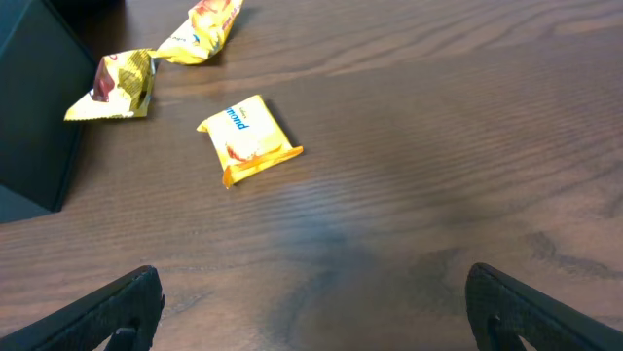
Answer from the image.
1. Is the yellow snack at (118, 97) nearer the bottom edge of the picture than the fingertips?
no
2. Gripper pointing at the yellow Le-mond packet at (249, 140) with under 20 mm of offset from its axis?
no
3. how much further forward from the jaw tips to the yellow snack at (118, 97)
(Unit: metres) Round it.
0.19 m
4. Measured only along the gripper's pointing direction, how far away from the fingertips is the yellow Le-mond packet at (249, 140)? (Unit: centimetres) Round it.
15 cm
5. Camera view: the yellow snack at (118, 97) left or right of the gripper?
left
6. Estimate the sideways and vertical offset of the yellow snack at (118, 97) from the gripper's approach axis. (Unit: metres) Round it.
left: 0.16 m; up: 0.02 m
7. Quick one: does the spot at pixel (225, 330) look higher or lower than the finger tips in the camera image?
lower
